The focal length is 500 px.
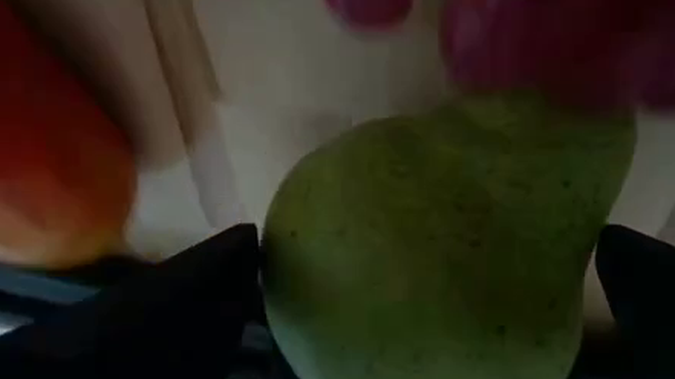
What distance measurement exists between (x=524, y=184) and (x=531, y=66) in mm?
24

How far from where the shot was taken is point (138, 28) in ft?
0.46

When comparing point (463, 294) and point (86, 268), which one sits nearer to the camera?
point (463, 294)

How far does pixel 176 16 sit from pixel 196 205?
0.262 feet

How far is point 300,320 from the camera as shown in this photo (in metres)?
0.10

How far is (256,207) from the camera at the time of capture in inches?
7.26

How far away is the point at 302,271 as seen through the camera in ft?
0.31

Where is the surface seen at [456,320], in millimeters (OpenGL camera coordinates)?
(21, -23, -85)

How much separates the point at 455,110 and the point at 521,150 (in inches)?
0.61

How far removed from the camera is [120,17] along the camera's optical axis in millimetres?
141

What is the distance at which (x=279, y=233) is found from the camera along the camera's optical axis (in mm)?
99

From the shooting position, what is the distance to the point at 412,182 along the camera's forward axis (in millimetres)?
88

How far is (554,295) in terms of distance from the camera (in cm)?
8.8

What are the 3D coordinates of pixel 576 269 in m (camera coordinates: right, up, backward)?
(0.045, -0.015, -0.090)

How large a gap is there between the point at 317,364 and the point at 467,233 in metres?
0.04

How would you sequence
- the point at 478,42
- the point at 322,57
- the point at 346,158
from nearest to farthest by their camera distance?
the point at 478,42 < the point at 346,158 < the point at 322,57

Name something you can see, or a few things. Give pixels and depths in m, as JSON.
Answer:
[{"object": "green pear", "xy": [435, 269], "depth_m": 0.085}]

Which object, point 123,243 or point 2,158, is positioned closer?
point 2,158
